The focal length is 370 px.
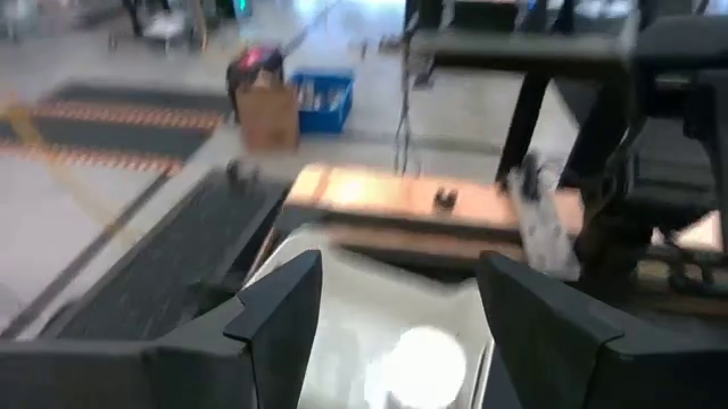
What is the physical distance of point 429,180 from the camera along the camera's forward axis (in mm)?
531

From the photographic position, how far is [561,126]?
2.269 metres

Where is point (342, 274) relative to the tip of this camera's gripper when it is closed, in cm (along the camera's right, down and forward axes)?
(-3.3, 4.4, 24.2)

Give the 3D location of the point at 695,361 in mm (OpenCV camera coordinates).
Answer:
(39, 18, 43)

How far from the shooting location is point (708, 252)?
15.73 inches

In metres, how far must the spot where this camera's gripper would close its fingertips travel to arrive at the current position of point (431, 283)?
0.294

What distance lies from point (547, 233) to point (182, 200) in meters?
0.844

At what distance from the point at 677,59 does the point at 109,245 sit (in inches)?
76.34

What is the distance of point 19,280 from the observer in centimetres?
145.5

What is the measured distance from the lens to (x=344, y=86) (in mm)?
2591

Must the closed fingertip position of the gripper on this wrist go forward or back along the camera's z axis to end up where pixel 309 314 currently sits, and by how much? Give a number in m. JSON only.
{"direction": "back", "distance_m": 0.019}

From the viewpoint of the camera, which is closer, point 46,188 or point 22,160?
point 46,188

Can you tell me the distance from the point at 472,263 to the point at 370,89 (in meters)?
2.749

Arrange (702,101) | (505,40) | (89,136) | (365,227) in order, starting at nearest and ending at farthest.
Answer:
1. (702,101)
2. (365,227)
3. (505,40)
4. (89,136)

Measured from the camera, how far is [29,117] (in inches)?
98.26

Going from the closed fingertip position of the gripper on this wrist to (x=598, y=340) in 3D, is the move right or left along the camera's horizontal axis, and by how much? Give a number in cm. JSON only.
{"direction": "right", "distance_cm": 2.7}

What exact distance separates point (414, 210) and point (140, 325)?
54.9cm

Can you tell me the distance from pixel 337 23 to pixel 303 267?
4703mm

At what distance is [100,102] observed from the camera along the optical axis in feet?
8.791

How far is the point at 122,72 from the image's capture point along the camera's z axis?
312.6 cm

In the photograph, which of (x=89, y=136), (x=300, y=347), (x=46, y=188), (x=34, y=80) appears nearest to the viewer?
(x=300, y=347)

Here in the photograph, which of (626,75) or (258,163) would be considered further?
(258,163)

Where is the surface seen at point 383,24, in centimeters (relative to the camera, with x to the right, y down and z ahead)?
(19.2, -211.1, 421.5)

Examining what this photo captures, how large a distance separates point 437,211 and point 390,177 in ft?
0.316

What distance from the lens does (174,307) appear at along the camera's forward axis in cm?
69.2

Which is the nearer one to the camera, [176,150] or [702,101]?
[702,101]

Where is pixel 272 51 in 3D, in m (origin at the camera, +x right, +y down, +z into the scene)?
(-0.593, -0.980, 2.298)
